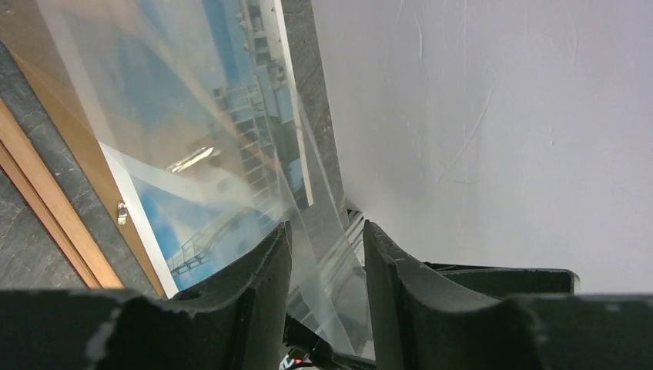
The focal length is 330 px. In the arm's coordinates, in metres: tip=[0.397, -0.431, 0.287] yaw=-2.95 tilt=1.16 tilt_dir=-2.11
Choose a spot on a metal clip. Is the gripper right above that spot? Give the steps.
Metal clip: at (123, 213)
Going straight down, the gripper lands at: (72, 185)
Gap right in the picture: about 0.040 m
Gap up in the picture: about -0.033 m
Picture right, in the arm's axes = (cos(yaw), sin(yaw)) = (cos(-2.95), sin(-2.95)) = (-0.982, -0.190)
Picture up, in the arm's axes = (-sin(yaw), cos(yaw)) = (0.190, -0.982)
Move = gap right * picture right + gap up * picture up = 0.040 * (-0.982, -0.190) + (-0.033) * (0.190, -0.982) = (-0.046, 0.025) m
Goal = tip + move = (0.397, -0.431) + (-0.046, 0.025) = (0.351, -0.406) m
Distance to move = sqrt((-0.046)^2 + 0.025^2) = 0.052 m
Lined up (within 0.02 m)? 0.052 >= 0.02, so no
